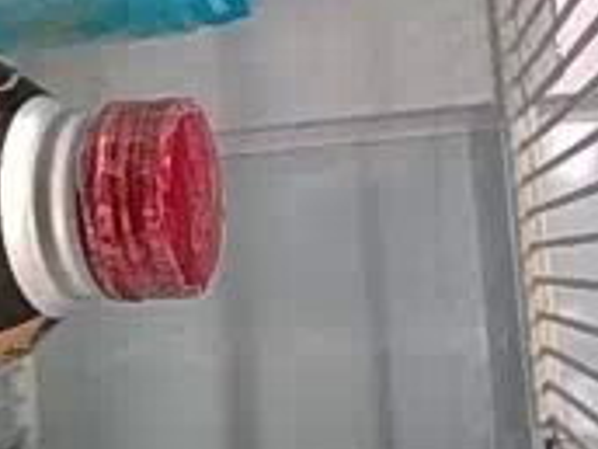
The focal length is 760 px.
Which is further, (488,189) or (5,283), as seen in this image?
(488,189)

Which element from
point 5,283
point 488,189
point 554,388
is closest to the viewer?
point 5,283

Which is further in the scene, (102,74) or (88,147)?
(102,74)

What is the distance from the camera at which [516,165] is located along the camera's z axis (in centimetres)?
39.6

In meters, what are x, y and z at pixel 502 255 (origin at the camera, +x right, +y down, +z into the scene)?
(0.108, 0.017, 0.424)

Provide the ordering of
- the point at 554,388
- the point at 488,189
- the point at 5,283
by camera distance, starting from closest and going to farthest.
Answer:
the point at 5,283
the point at 554,388
the point at 488,189

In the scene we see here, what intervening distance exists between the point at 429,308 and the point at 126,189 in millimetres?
315

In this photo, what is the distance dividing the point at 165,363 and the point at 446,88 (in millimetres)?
221

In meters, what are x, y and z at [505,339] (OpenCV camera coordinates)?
(0.110, 0.062, 0.422)

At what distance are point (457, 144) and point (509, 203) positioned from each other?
0.139 ft

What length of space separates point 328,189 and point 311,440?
0.142 meters

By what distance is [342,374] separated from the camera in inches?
16.98

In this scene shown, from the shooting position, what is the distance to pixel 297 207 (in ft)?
1.434

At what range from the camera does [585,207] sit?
414mm

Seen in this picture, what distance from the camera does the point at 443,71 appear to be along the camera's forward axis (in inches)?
16.16

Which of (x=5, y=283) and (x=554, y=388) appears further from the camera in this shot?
(x=554, y=388)

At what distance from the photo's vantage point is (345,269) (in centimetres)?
43.3

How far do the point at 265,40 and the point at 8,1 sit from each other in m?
0.174

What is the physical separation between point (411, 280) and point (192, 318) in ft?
0.416

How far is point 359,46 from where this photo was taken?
41.6 centimetres

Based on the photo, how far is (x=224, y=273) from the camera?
1.441 ft

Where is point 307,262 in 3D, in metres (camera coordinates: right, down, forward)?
(0.004, 0.022, 0.435)

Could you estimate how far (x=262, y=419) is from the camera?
17.11 inches
